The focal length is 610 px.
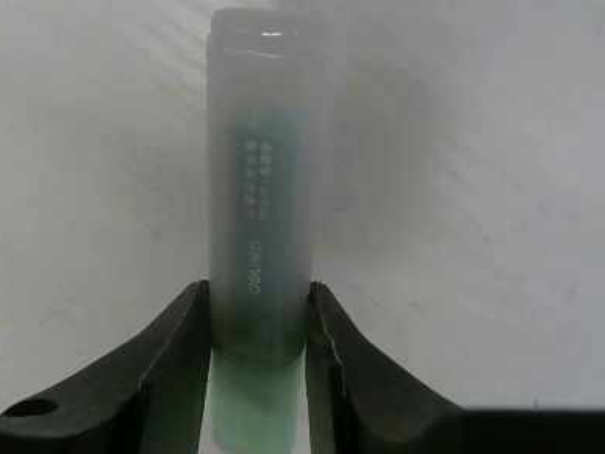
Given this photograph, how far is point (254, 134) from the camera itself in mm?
123

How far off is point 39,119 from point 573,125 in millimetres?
135

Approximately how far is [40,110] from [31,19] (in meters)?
0.02

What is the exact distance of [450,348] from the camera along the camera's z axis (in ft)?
0.59

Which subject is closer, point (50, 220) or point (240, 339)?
point (240, 339)

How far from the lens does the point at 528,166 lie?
0.15m

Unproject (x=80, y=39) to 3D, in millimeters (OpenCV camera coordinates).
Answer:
(-54, -46, 146)

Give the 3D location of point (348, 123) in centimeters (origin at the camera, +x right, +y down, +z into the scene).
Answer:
(1.1, -2.5, 14.9)

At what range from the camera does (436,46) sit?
13.9cm

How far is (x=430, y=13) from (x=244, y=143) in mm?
52

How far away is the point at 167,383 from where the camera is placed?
8.3 centimetres

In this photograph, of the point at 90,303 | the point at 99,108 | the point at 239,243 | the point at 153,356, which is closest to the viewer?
the point at 153,356

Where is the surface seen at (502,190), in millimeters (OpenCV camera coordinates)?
(50, -9, 154)

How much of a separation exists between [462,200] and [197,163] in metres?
0.07

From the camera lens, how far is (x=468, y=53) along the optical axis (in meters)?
0.14

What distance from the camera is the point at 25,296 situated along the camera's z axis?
186 mm

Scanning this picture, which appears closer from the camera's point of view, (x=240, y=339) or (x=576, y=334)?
(x=240, y=339)

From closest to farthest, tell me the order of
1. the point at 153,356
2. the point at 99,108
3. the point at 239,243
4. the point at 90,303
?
1. the point at 153,356
2. the point at 239,243
3. the point at 99,108
4. the point at 90,303

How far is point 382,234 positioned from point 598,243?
56 millimetres

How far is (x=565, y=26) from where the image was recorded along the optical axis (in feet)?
0.44

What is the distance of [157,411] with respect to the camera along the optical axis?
8.1 cm

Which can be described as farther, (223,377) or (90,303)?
(90,303)

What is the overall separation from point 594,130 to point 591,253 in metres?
0.03
